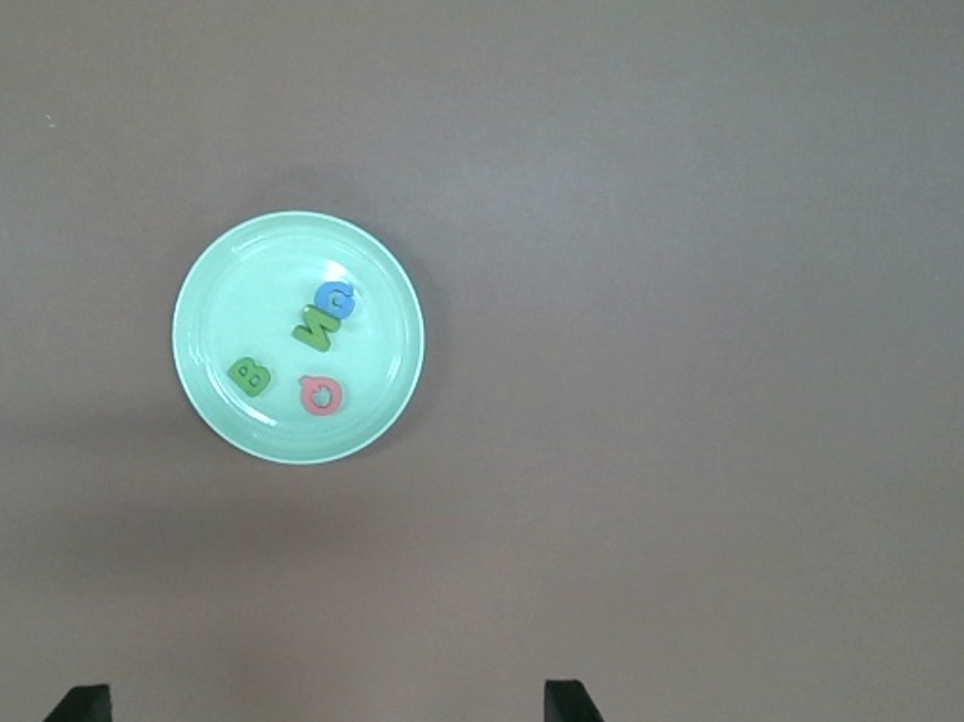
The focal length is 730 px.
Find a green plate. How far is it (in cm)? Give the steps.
Location: (208, 284)
Edge pixels: (172, 337), (424, 337)
Apparent span = 424 - 172 = 252 px
Actual span ≈ 19.8 cm
Distance from the camera = focal length · actual span / apparent span = 730 · 19.8 / 252 = 57.4 cm
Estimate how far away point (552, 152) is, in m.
0.569
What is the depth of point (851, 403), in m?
0.601
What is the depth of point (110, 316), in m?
0.599
